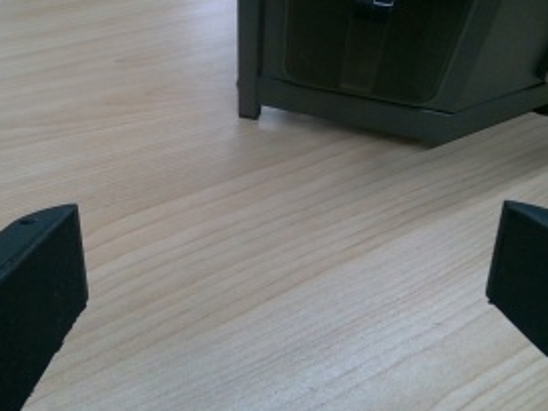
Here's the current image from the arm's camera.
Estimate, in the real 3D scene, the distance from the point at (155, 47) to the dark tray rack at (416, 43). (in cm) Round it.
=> 27 cm
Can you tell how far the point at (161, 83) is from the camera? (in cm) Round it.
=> 40 cm
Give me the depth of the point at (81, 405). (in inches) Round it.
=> 8 in
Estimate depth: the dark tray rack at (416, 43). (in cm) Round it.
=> 31 cm
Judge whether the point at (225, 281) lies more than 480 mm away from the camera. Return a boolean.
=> false
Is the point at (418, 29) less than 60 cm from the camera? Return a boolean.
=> true
